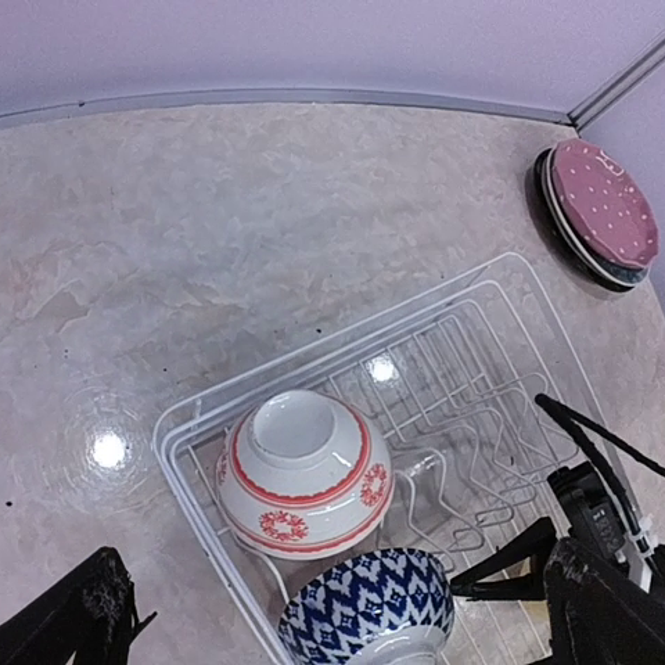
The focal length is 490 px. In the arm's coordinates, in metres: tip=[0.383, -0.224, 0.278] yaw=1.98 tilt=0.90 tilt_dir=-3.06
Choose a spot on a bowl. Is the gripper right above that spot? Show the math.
Bowl: pixel (302, 470)
Where the gripper would land: (196, 536)
Error right in the image ≈ 0.044 m
Error up in the image ≈ 0.040 m
Image right, in the arm's axes = (cos(yaw), sin(yaw)) = (cos(1.98), sin(1.98)) = (-0.398, 0.917)
Image up, in the arm's axes = (-sin(yaw), cos(yaw)) = (-0.917, -0.398)
Move = error right × image right + error up × image up = 0.044 × (-0.398, 0.917) + 0.040 × (-0.917, -0.398) = (-0.054, 0.024) m
New position = tip + move = (0.383, -0.224) + (-0.054, 0.024) = (0.329, -0.200) m
Length of the move = √((-0.054)² + 0.024²) = 0.059 m
Lined up (within 0.02 m)? 0.059 ≥ 0.02, so no
